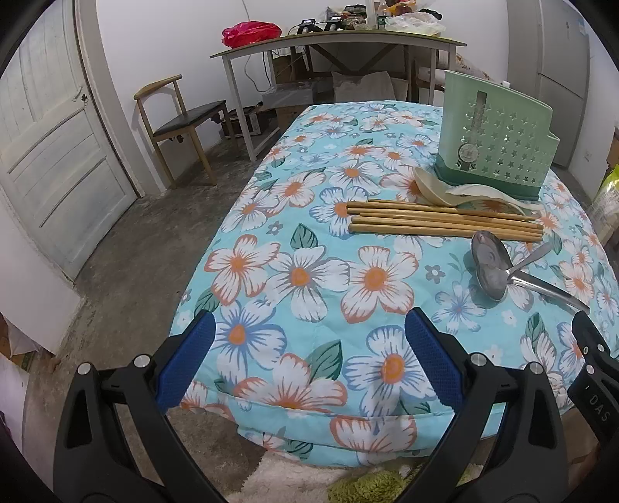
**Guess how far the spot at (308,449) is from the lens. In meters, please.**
0.117

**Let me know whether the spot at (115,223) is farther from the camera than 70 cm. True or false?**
True

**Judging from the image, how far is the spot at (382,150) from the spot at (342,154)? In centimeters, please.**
5.7

